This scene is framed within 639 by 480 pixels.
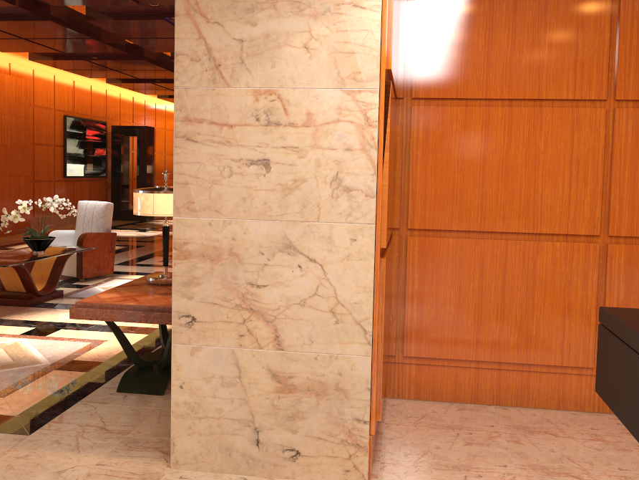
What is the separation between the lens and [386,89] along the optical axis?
2847 mm

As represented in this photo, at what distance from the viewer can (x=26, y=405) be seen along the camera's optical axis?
3.84 m

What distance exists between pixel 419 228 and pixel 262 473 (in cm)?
170

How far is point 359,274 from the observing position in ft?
9.36

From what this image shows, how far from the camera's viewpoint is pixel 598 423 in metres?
3.73

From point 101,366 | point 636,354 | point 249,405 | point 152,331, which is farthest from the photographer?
point 152,331

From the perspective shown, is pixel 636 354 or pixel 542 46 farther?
pixel 542 46

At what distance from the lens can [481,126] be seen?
12.4 ft

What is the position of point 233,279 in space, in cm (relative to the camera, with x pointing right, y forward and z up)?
(-40, 294, -18)

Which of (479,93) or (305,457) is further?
(479,93)

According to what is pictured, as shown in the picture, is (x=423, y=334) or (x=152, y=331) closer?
(x=423, y=334)

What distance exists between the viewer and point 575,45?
3658mm

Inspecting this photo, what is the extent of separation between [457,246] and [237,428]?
5.64 ft

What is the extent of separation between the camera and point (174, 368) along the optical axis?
3027 mm

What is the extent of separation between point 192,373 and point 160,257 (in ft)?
24.2

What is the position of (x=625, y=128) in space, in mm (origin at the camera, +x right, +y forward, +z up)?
(1791, 3667, 652)

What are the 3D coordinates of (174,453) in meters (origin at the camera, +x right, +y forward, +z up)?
(-0.69, 3.07, -1.01)

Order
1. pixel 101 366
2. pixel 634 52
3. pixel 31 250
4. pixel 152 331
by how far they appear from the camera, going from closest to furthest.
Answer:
pixel 634 52 → pixel 101 366 → pixel 152 331 → pixel 31 250

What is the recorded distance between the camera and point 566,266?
380 centimetres

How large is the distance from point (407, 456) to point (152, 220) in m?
14.8

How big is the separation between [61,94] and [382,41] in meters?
13.5

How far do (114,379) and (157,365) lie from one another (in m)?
0.30

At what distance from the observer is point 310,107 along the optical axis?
2.81 metres
